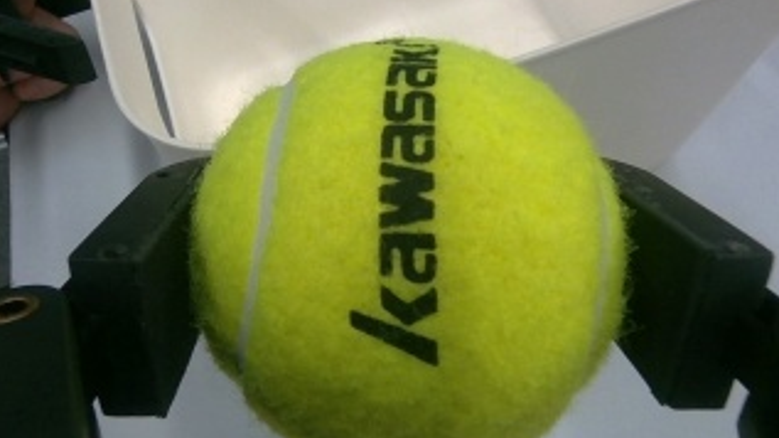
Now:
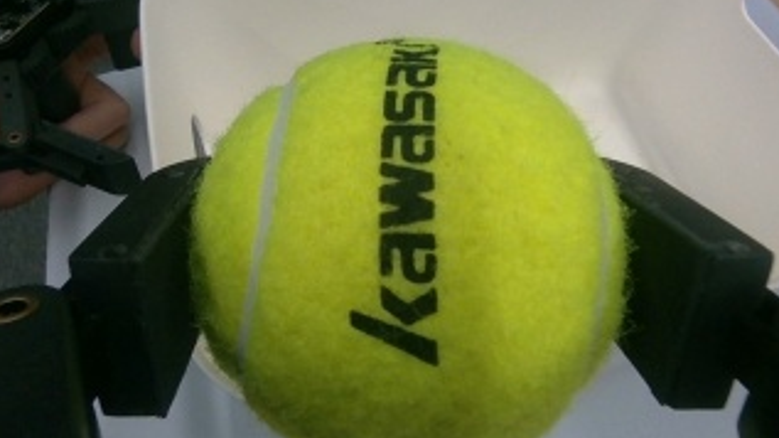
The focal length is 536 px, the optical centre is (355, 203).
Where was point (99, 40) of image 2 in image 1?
out of view
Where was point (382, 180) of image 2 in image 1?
moved
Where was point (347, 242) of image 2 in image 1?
moved
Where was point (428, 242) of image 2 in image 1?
moved
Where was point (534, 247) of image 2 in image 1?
moved
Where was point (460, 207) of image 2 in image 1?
moved
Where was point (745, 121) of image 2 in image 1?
out of view
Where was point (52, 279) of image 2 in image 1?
[17, 202]
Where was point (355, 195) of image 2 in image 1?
moved
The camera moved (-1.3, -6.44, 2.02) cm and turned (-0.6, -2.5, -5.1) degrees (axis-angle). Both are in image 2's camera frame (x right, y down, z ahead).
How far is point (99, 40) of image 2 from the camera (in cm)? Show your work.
In image 1: out of view, so can't triangulate
Depth ≈ 28.8 cm
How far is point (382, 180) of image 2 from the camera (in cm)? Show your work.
In image 1: it moved, so can't triangulate
Depth ≈ 6.8 cm
